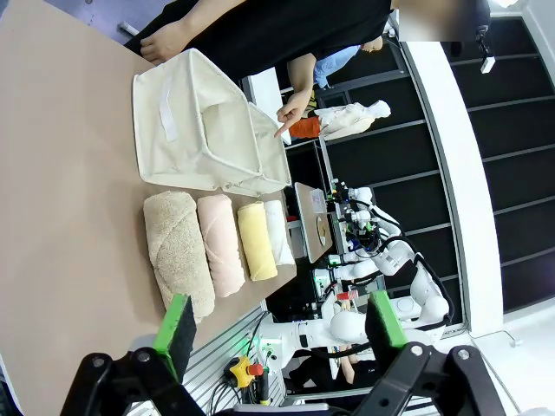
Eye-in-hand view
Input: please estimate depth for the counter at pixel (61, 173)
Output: 34.5 cm.
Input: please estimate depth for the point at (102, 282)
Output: 38.3 cm.
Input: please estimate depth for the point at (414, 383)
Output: 9.3 cm.
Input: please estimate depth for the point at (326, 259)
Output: 250.5 cm.
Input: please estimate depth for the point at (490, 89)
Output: 343.8 cm.
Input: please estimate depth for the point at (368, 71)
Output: 404.0 cm.
